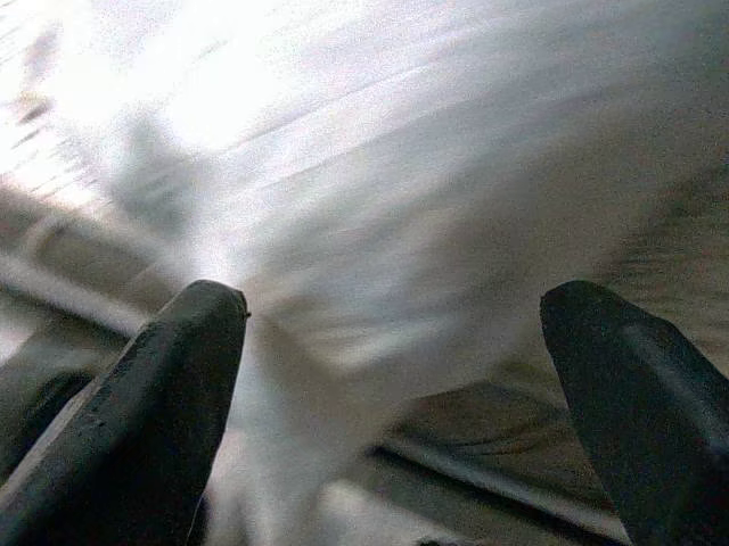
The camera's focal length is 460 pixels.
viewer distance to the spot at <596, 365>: 0.080 m
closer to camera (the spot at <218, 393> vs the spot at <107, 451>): The spot at <107, 451>
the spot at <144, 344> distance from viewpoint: 0.069 m
